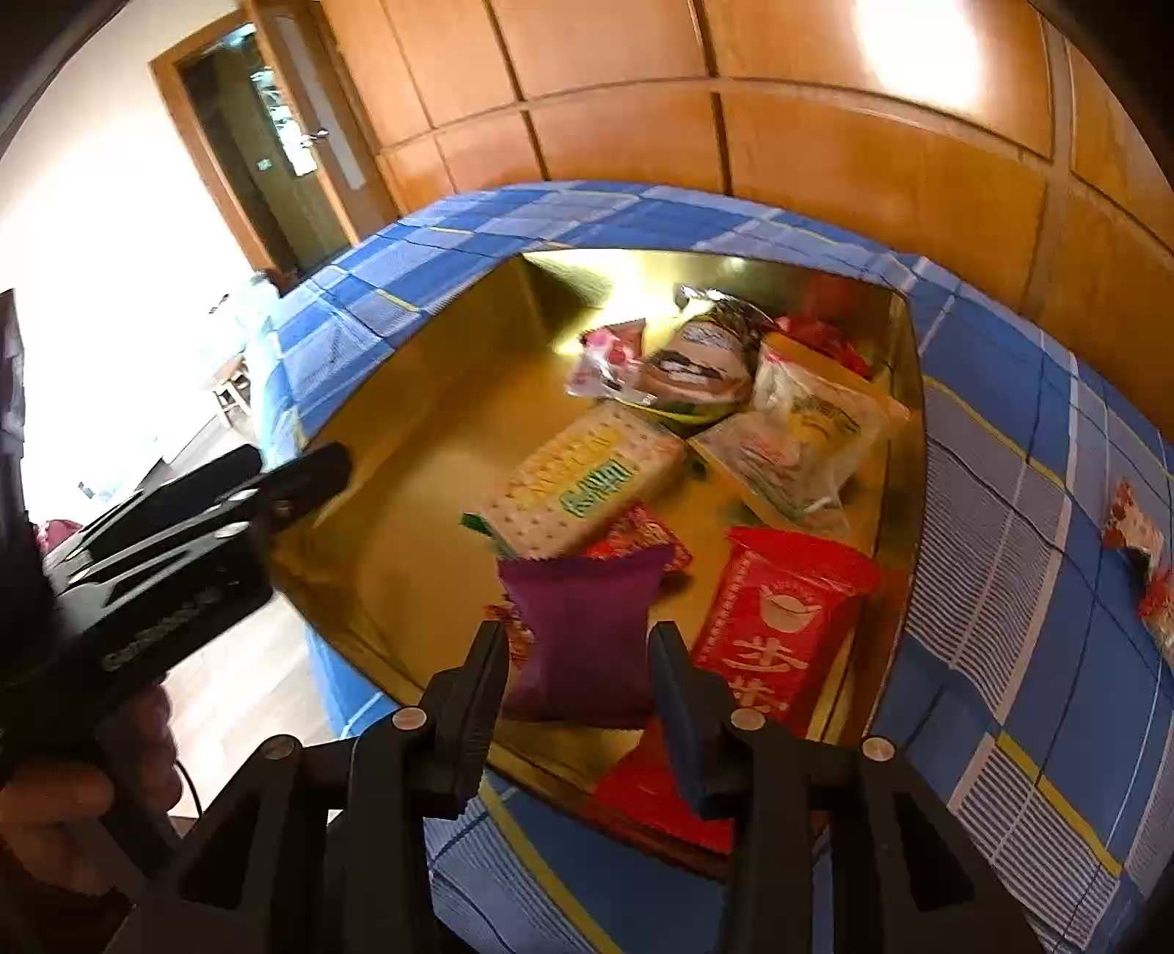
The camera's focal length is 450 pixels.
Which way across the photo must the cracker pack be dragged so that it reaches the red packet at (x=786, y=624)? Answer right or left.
Right.
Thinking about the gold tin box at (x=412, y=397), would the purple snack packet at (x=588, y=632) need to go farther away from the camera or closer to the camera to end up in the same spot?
Farther.
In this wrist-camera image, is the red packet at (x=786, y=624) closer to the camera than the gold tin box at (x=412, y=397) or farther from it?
Closer.
